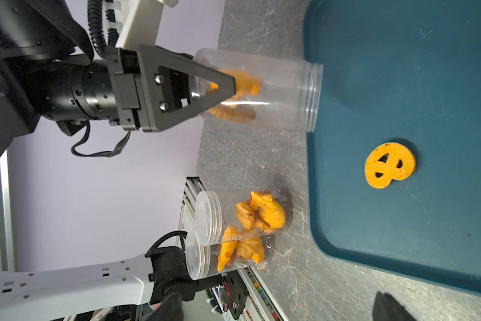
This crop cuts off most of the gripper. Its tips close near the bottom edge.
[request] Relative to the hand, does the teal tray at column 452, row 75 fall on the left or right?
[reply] Right.
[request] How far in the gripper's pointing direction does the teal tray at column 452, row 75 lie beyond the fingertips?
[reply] 14.7 centimeters.
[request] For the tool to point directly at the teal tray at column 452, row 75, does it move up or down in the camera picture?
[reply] Up.
